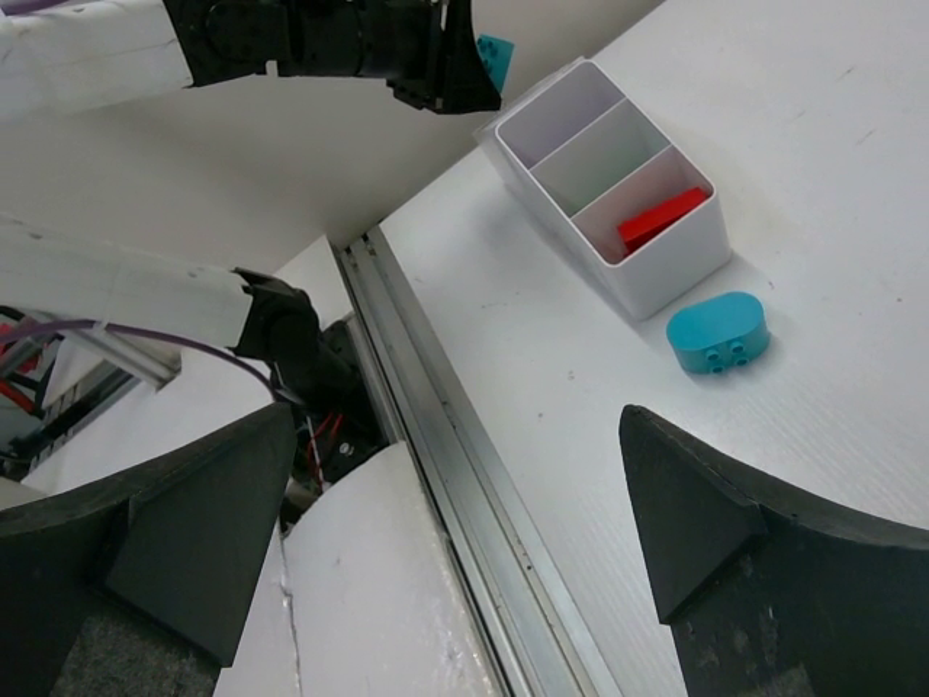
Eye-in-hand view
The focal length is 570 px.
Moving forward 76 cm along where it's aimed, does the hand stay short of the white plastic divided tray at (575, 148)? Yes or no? no
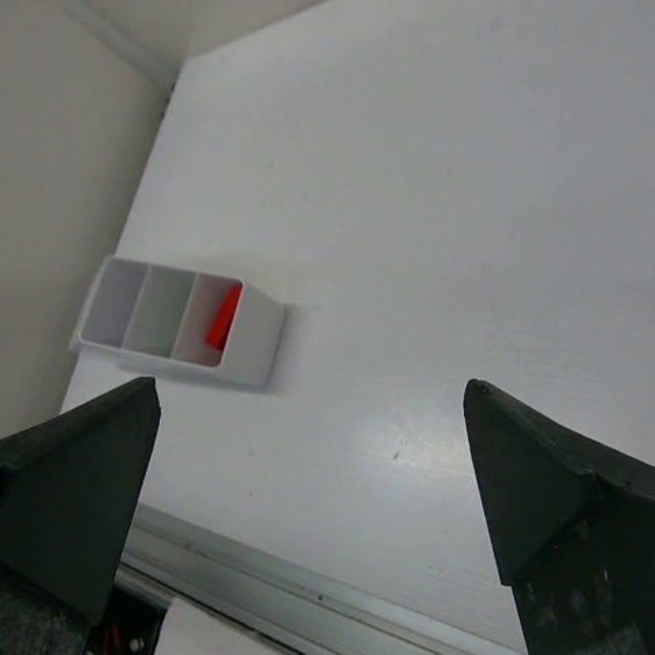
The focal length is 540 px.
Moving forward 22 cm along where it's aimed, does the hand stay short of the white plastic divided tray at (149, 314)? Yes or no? yes
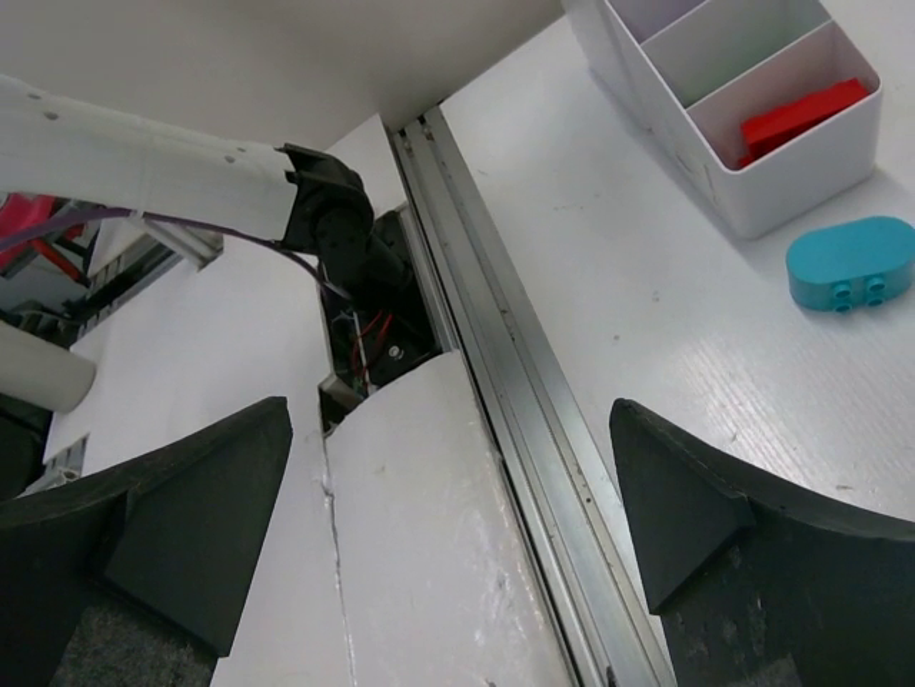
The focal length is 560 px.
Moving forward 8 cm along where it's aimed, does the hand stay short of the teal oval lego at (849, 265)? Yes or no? yes
